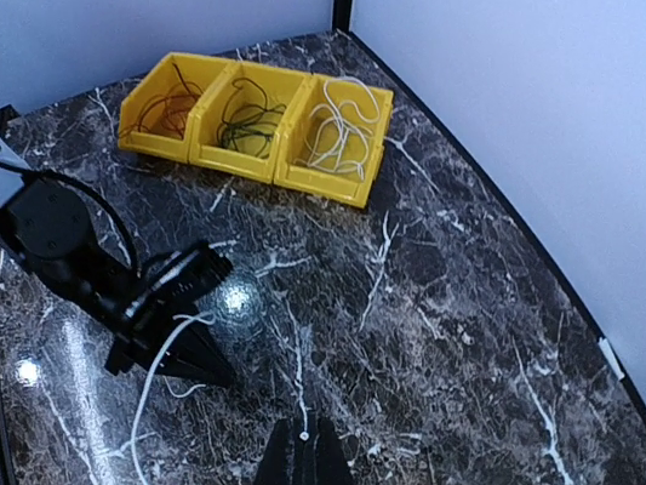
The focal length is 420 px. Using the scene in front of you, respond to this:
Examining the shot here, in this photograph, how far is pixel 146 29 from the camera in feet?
2.17

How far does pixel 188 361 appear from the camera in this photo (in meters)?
0.34

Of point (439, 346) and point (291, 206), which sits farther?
point (291, 206)

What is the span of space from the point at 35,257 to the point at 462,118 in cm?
61.6

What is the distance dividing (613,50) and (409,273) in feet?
1.18

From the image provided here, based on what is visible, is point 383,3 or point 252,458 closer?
point 252,458

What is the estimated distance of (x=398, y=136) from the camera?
626 mm

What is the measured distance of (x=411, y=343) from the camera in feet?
1.47

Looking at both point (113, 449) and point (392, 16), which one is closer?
point (113, 449)

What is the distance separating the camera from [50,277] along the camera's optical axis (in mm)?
273

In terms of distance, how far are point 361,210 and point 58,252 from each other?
37.6 cm

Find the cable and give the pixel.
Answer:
(137, 417)

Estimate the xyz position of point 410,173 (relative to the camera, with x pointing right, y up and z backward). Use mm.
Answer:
(126, 98, -584)

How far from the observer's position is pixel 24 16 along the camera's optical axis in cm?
51.4

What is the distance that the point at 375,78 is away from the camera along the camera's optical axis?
70.6 cm

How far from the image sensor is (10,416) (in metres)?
0.35

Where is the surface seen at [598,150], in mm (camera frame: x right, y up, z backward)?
(334, 106, -419)

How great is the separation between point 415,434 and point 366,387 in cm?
7.2
